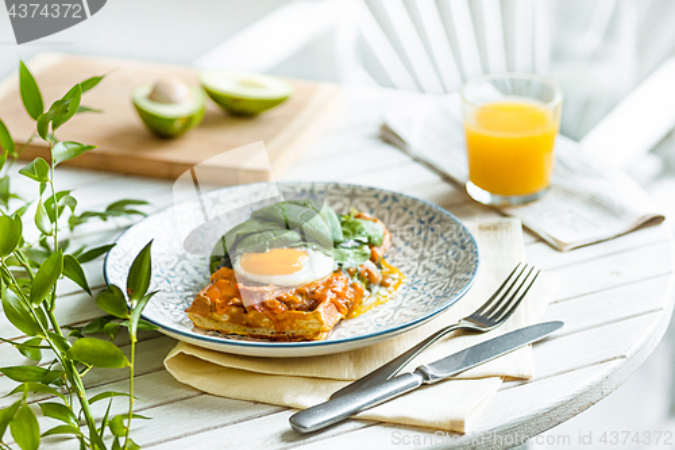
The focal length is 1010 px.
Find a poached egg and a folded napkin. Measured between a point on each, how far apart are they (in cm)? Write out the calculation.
Poached egg: pixel (284, 266), depth ≈ 68.2 cm
Folded napkin: pixel (359, 362), depth ≈ 65.4 cm
Offset across the image ≈ 7.9 cm
Depth offset = 68.2 - 65.4 = 2.8 cm
Straight-line distance = √(offset across the image² + depth offset²) = √(7.9² + 2.8²) = 8.4 cm
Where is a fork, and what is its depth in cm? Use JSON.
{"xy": [469, 322], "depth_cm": 68.6}
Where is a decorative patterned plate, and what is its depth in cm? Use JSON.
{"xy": [227, 207], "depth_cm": 80.3}
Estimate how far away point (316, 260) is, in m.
0.69
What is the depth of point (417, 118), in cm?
101.6
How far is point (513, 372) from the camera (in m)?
0.64
